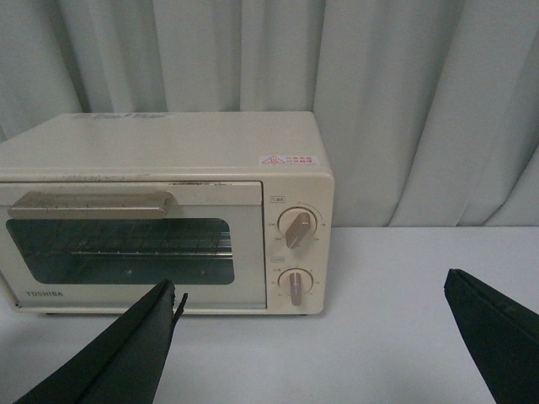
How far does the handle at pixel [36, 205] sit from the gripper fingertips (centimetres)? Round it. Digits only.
27
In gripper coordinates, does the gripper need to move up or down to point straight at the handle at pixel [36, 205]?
down
